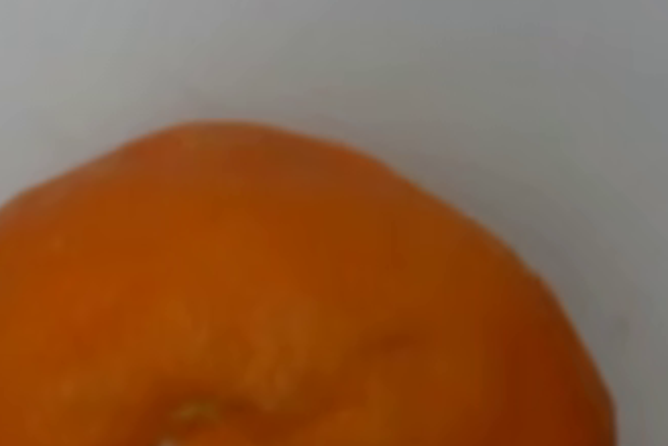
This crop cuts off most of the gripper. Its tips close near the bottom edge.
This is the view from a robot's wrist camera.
For the jaws to point directly at the orange at pixel (241,365), the camera frame direction is up.
To be in line with the orange at pixel (241,365), the fingertips should slide 0.7 cm left.
Measured from the camera, the orange at pixel (241,365) is 9.6 cm away.
